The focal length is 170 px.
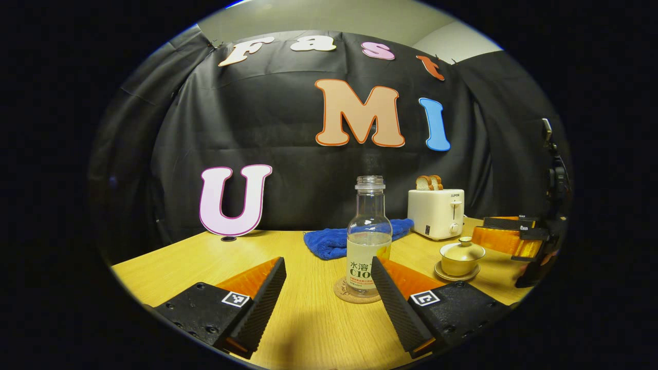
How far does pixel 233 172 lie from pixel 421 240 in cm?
69.1

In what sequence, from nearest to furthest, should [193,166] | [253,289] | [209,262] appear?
[253,289] → [209,262] → [193,166]

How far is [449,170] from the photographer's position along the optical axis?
0.635 metres

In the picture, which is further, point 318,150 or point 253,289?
point 318,150

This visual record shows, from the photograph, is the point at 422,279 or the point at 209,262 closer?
the point at 422,279

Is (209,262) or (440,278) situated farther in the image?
(209,262)

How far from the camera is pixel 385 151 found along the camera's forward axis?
23.54 inches

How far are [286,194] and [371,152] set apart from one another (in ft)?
1.183

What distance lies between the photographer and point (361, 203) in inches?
7.94

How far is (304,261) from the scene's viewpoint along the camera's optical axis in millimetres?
330

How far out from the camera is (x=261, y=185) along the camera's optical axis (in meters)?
0.545

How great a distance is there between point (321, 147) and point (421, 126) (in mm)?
479

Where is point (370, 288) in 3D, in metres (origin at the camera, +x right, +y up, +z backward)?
(0.057, -0.151, -0.177)

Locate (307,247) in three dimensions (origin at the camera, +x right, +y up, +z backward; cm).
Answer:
(-5.8, -18.5, -41.8)

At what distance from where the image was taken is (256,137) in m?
0.540

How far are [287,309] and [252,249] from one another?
0.267 m

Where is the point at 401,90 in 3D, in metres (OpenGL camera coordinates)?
(0.343, 0.518, -0.586)

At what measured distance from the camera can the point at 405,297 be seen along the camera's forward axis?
2.79 inches

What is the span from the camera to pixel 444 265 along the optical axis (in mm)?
183

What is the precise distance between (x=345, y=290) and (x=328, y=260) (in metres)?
0.131

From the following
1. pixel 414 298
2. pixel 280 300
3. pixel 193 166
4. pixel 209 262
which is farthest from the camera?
pixel 193 166

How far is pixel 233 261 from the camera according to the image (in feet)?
0.952

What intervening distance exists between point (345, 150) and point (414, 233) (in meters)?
0.415
